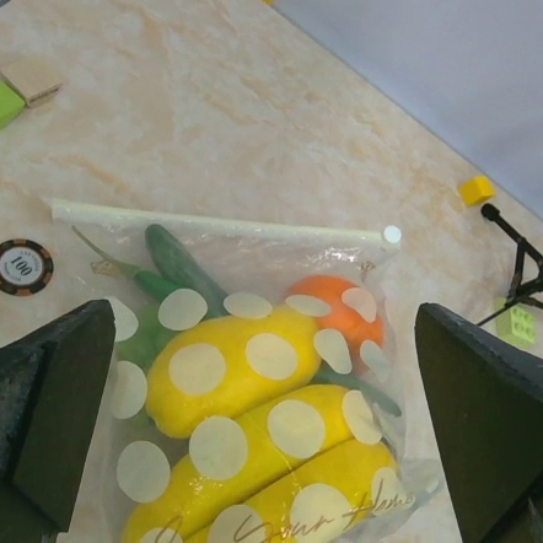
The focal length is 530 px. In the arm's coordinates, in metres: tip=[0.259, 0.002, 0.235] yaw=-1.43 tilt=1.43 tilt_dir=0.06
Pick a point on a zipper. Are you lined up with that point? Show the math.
Zipper: pixel (222, 222)
Going straight down, the gripper lands at: (115, 426)
Gap right in the picture ~ 0.074 m
Gap up in the picture ~ 0.172 m
Picture right, in the arm's axes = (cos(yaw), sin(yaw)) = (cos(-1.43), sin(-1.43)) = (0.140, -0.990)
Picture up, in the arm's axes = (-sin(yaw), cos(yaw)) = (0.990, 0.140)
Move = gap right * picture right + gap up * picture up = 0.074 * (0.140, -0.990) + 0.172 * (0.990, 0.140) = (0.181, -0.049) m
Target = tip + move = (0.259, 0.002) + (0.181, -0.049) = (0.440, -0.047) m
Distance to move = sqrt(0.181**2 + (-0.049)**2) = 0.188 m
Lined up (within 0.02 m)? 0.188 >= 0.02, so no
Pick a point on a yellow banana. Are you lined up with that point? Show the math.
Yellow banana: pixel (272, 446)
Going straight down, the gripper lands at: (115, 426)
Gap right in the picture ~ 0.067 m
Gap up in the picture ~ -0.012 m
Picture right, in the arm's axes = (cos(yaw), sin(yaw)) = (cos(-1.43), sin(-1.43)) = (0.140, -0.990)
Picture up, in the arm's axes = (-sin(yaw), cos(yaw)) = (0.990, 0.140)
Move = gap right * picture right + gap up * picture up = 0.067 * (0.140, -0.990) + (-0.012) * (0.990, 0.140) = (-0.002, -0.068) m
Target = tip + move = (0.259, 0.002) + (-0.002, -0.068) = (0.257, -0.066) m
Distance to move = sqrt((-0.002)**2 + (-0.068)**2) = 0.068 m
Lined up (within 0.02 m)? 0.068 >= 0.02, so no
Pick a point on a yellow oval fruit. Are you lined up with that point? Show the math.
Yellow oval fruit: pixel (222, 371)
Going straight down, the gripper lands at: (115, 426)
Gap right in the picture ~ 0.044 m
Gap up in the picture ~ 0.025 m
Picture right, in the arm's axes = (cos(yaw), sin(yaw)) = (cos(-1.43), sin(-1.43)) = (0.140, -0.990)
Picture up, in the arm's axes = (-sin(yaw), cos(yaw)) = (0.990, 0.140)
Move = gap right * picture right + gap up * picture up = 0.044 * (0.140, -0.990) + 0.025 * (0.990, 0.140) = (0.031, -0.040) m
Target = tip + move = (0.259, 0.002) + (0.031, -0.040) = (0.290, -0.038) m
Distance to move = sqrt(0.031**2 + (-0.040)**2) = 0.051 m
Lined up (within 0.02 m)? 0.051 >= 0.02, so no
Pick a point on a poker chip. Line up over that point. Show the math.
Poker chip: pixel (20, 265)
Going straight down, the gripper lands at: (115, 426)
Gap right in the picture ~ -0.061 m
Gap up in the picture ~ 0.108 m
Picture right, in the arm's axes = (cos(yaw), sin(yaw)) = (cos(-1.43), sin(-1.43)) = (0.140, -0.990)
Picture up, in the arm's axes = (-sin(yaw), cos(yaw)) = (0.990, 0.140)
Move = gap right * picture right + gap up * picture up = -0.061 * (0.140, -0.990) + 0.108 * (0.990, 0.140) = (0.098, 0.076) m
Target = tip + move = (0.259, 0.002) + (0.098, 0.076) = (0.357, 0.078) m
Distance to move = sqrt(0.098**2 + 0.076**2) = 0.124 m
Lined up before the move (within 0.02 m)? 0.124 >= 0.02, so no
